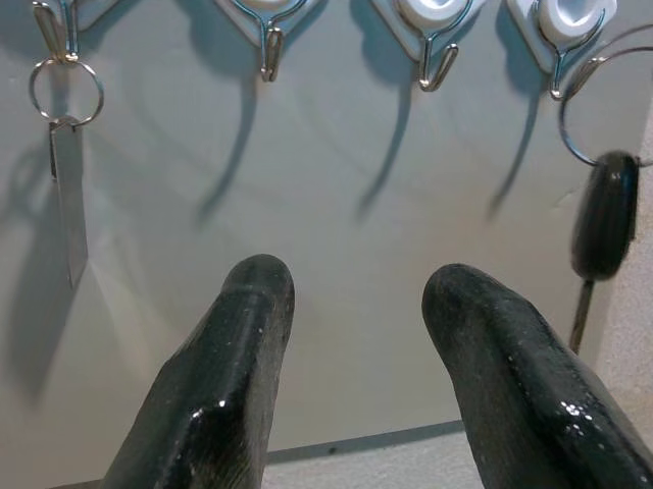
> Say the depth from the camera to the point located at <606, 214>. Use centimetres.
10.6 cm
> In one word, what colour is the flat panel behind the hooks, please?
Grey
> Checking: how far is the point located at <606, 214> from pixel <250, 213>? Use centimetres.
11.1 cm
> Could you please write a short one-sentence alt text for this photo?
Two black gripper fingers point towards a grey panel with a row of metal hooks, some holding items on rings.
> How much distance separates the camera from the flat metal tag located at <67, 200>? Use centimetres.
13.5 cm
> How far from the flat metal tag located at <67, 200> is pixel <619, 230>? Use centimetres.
16.4 cm
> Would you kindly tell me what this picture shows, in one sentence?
The picture shows a gripper's two dark, shiny fingers in front of a grey panel with four white-based metal hooks, with a flat metal piece hanging from a ring on the left and a black-handled tool hanging from a ring on the right.
